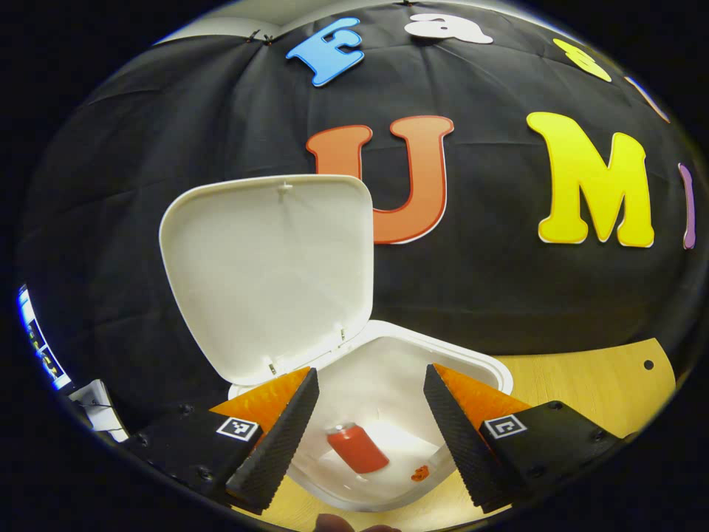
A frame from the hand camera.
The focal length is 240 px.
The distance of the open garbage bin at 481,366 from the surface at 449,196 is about 34 centimeters.
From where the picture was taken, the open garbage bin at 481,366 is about 18 centimeters away.
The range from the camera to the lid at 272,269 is 18 centimeters.
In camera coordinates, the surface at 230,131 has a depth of 49 centimeters.
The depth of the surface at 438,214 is 41 centimeters.
